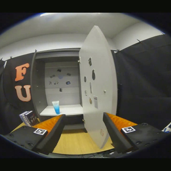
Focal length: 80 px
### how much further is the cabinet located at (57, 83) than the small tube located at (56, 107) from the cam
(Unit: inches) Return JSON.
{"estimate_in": 10.8}

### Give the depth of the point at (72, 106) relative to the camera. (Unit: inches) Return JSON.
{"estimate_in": 31.1}

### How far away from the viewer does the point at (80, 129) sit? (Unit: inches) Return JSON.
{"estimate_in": 24.9}

